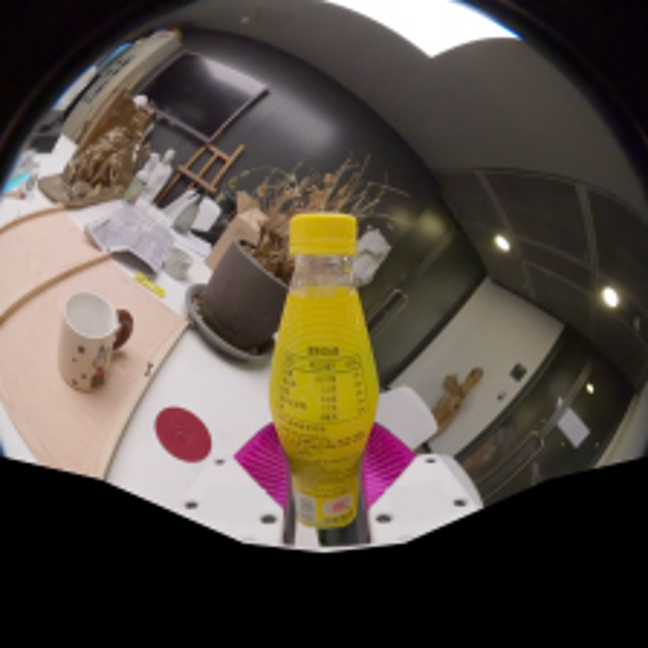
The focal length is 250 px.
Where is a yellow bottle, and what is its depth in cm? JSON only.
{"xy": [325, 380], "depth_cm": 10.0}
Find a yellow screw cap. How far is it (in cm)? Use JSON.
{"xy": [322, 235], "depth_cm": 9.7}
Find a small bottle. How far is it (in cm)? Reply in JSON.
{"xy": [140, 180], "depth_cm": 61.5}
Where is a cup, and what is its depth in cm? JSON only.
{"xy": [177, 264], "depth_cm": 59.0}
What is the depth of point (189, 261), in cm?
63.7
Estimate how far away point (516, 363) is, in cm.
267.4
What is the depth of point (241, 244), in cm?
58.9
